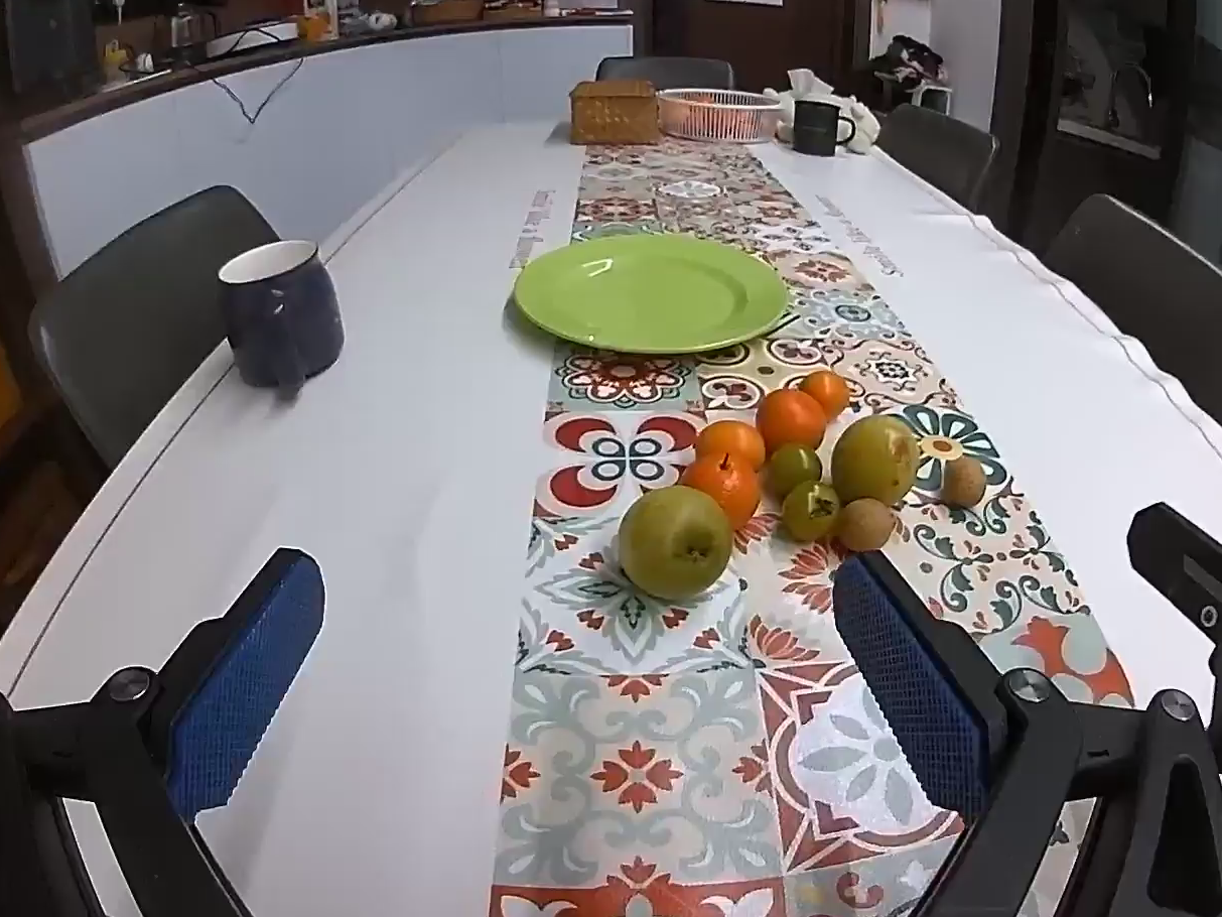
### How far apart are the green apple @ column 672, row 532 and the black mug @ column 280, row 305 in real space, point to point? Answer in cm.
It comes to 29.2 cm.

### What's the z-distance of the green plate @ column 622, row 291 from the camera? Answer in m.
It's 0.514 m away.

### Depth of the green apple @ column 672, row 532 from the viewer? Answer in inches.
Around 9.6 in.

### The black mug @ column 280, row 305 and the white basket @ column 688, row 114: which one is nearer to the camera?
The black mug sits closer.

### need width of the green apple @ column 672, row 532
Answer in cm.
Looks like 4.8 cm.

